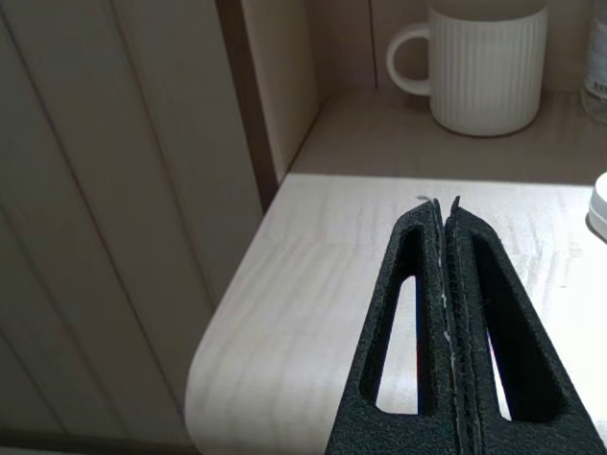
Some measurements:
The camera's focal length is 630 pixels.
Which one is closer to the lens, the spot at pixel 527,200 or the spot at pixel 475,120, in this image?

The spot at pixel 527,200

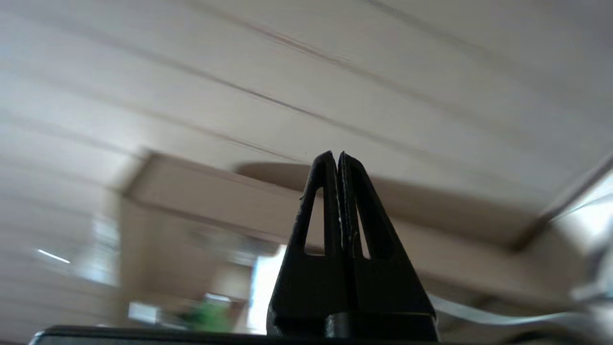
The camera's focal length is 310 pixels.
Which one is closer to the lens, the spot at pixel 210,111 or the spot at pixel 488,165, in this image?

The spot at pixel 210,111

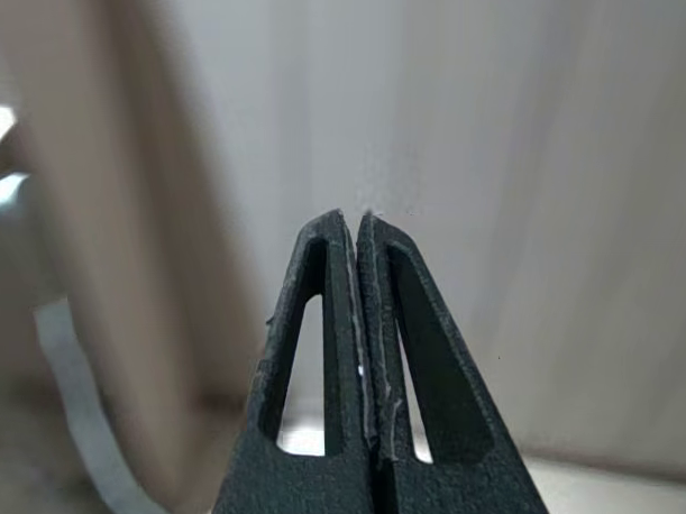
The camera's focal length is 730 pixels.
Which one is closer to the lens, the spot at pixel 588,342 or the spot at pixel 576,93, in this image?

The spot at pixel 576,93

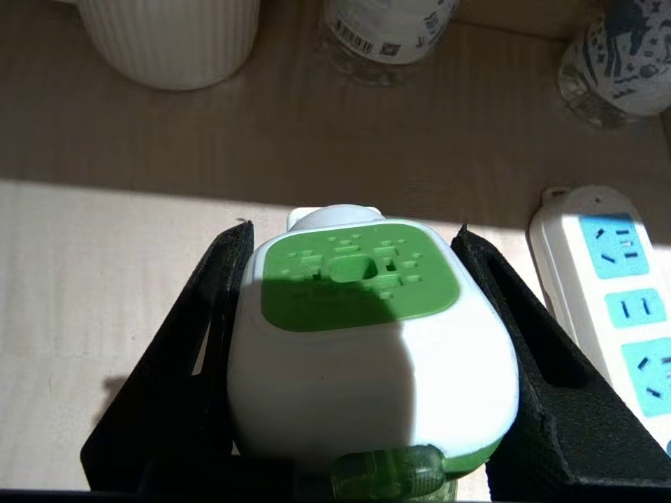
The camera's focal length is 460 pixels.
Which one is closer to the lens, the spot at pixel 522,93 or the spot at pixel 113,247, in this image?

The spot at pixel 113,247

